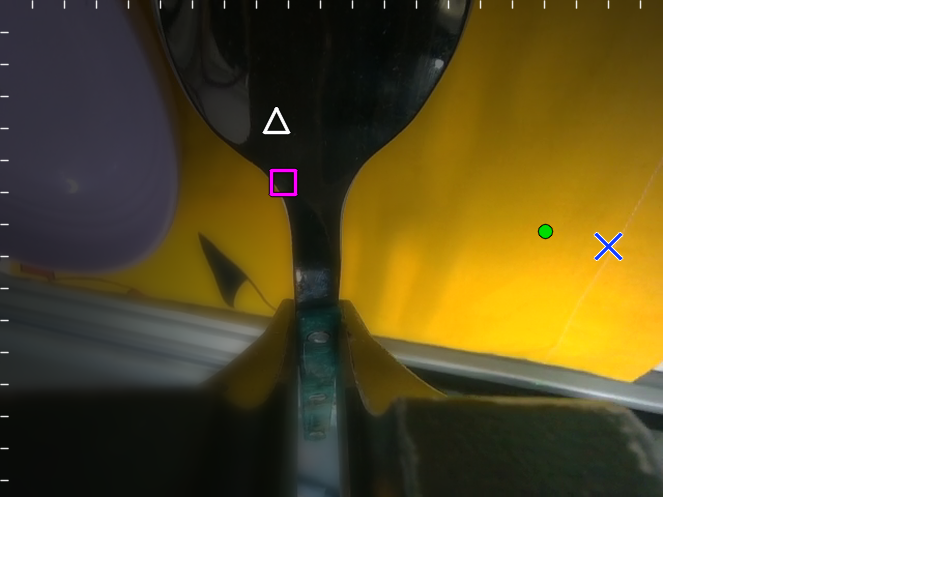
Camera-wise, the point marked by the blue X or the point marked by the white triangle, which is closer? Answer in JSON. {"result": "point marked by the white triangle"}
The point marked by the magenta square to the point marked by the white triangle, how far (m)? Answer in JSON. {"result_m": 0.016}
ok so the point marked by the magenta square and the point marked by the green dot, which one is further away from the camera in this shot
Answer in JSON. {"result": "point marked by the green dot"}
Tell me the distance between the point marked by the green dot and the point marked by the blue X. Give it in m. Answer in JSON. {"result_m": 0.023}
